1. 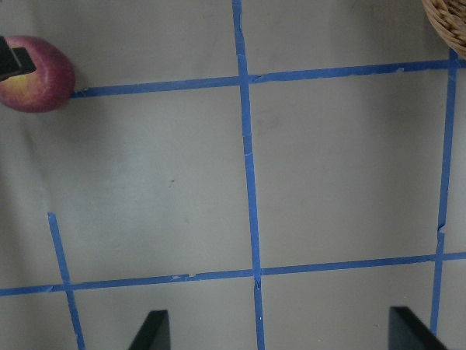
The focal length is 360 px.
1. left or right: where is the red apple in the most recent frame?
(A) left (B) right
A
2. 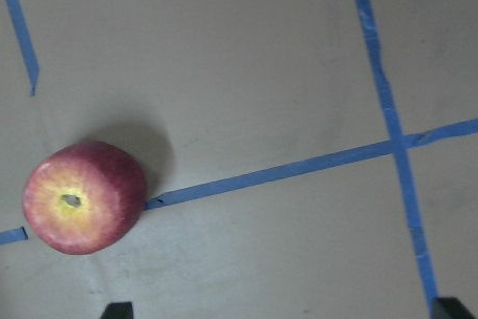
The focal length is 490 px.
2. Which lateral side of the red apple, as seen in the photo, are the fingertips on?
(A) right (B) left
A
